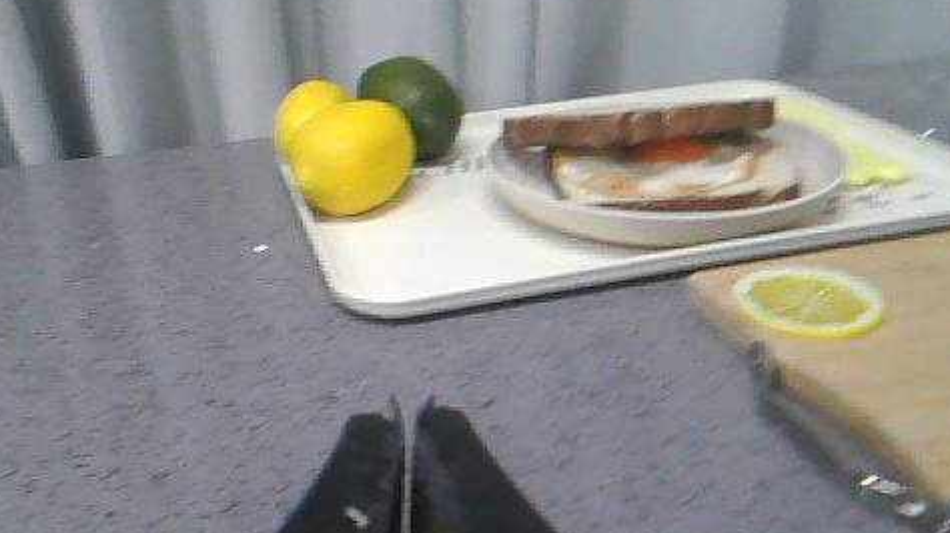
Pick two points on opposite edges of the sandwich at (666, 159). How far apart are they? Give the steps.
Actual span ≈ 13.9 cm
Edge pixels: (548, 168), (784, 151)
Span in the image = √((784 − 548)² + (168 − 151)²) = 237 px
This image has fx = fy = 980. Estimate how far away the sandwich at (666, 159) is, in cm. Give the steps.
Distance = focal length × actual span / span in the image = 980 × 13.9 / 237 = 57.5 cm
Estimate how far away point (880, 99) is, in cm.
72.0
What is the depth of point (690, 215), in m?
0.481
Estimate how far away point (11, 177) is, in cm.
68.1
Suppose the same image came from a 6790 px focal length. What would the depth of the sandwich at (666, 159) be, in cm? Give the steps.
Distance = focal length × actual span / span in the image = 6790 × 13.9 / 237 = 398.2 cm
